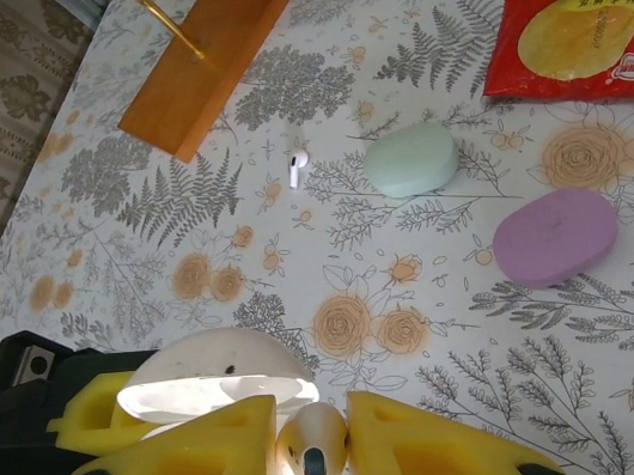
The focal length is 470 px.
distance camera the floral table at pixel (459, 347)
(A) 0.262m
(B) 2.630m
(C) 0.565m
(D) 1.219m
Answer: A
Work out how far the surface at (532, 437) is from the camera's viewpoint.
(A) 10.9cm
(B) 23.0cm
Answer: B
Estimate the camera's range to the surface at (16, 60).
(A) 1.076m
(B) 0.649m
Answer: B
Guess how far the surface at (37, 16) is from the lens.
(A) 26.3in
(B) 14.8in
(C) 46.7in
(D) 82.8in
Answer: A
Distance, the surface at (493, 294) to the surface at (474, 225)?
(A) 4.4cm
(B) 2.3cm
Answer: A
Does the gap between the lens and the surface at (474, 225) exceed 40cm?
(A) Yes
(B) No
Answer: B
